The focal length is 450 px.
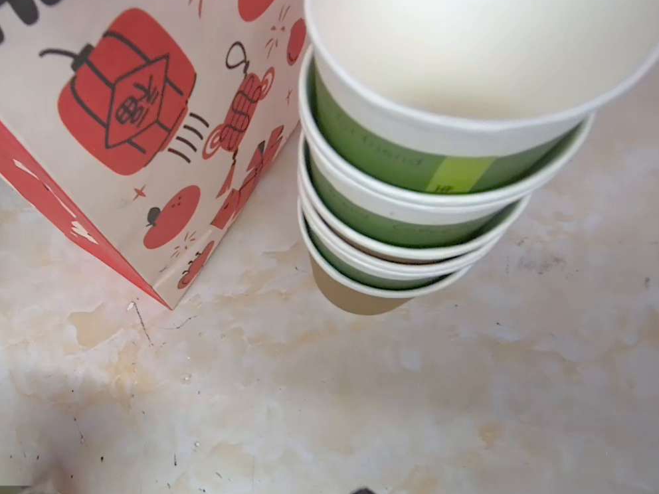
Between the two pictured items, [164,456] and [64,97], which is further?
[164,456]

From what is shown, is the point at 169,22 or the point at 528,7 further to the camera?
the point at 528,7

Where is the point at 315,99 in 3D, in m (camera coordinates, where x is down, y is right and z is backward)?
(-0.049, -0.006, -0.167)

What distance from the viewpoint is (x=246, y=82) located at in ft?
0.674

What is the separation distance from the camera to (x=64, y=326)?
0.289m

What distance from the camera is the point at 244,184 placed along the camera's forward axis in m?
0.281

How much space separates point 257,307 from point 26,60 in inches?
9.10

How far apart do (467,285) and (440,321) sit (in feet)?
0.093

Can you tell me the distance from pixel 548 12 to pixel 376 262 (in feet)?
0.303

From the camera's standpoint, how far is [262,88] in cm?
22.8

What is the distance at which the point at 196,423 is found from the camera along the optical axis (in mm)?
278

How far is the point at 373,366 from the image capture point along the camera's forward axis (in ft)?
0.992

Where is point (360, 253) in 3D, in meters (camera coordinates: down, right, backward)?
(0.003, 0.010, -0.193)

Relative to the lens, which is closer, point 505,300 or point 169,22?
point 169,22

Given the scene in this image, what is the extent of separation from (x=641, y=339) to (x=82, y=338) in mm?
349

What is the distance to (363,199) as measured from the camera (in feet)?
0.538

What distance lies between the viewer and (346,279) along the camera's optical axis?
0.733ft

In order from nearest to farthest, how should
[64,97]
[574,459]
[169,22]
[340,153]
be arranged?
[64,97] < [169,22] < [340,153] < [574,459]

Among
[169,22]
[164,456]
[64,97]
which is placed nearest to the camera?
[64,97]

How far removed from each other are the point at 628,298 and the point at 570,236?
0.045 m

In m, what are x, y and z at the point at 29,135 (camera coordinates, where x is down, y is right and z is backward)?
(-0.030, -0.082, -0.108)

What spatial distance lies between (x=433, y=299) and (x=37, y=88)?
0.880 ft

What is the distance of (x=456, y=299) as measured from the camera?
32.2 cm
